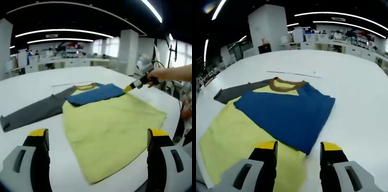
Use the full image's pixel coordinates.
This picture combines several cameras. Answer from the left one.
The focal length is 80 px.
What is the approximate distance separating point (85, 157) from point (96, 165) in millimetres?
29

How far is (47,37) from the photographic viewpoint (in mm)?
4233

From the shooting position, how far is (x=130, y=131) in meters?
0.216

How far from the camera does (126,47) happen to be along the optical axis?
3.783 meters

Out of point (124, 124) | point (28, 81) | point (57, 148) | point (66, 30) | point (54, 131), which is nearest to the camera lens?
point (57, 148)

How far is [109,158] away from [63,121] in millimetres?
168

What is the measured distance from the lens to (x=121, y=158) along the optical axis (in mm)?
144

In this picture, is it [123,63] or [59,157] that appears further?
[123,63]

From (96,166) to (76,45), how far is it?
21.548 feet

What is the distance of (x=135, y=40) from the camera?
354.6 centimetres

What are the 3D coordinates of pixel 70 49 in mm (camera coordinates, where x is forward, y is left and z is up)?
(5170, 1810, 3275)

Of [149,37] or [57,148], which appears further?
[149,37]

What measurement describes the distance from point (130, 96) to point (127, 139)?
25.6cm

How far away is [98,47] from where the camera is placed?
5635 millimetres

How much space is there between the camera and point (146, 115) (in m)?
0.279

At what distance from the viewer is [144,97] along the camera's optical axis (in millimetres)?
411

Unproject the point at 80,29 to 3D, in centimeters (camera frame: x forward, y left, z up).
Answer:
(390.6, 97.8, 400.4)
